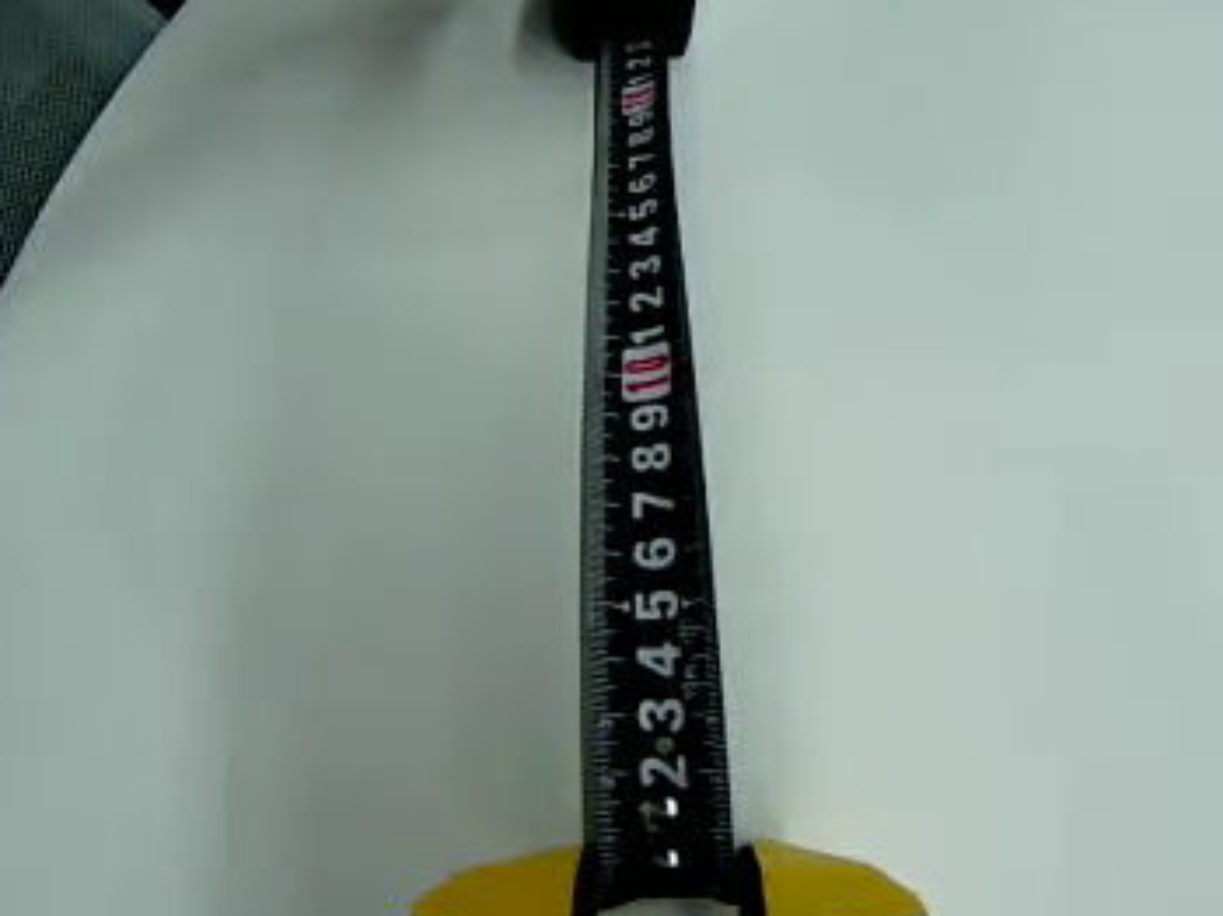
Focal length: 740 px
A grasp on the tape measure requires a jaw opening of about 0.022 m.
Along the camera's viewing axis, the tape measure is 0.115 m out.
